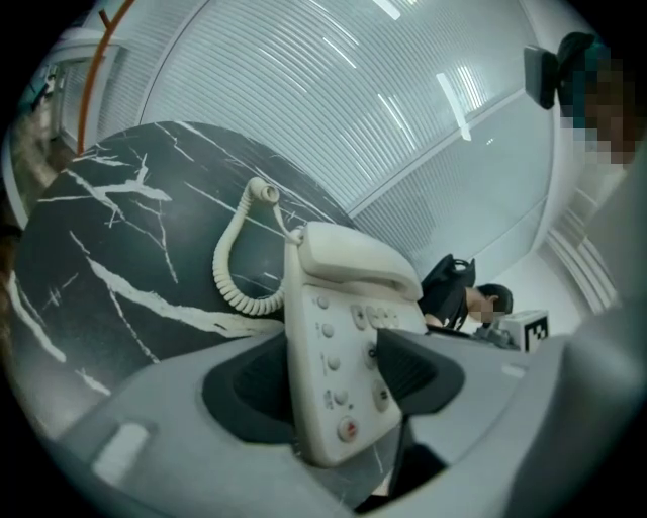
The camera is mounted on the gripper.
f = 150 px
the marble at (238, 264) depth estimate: 6.0 in.
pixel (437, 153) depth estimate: 20.4 in.
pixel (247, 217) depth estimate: 7.9 in.
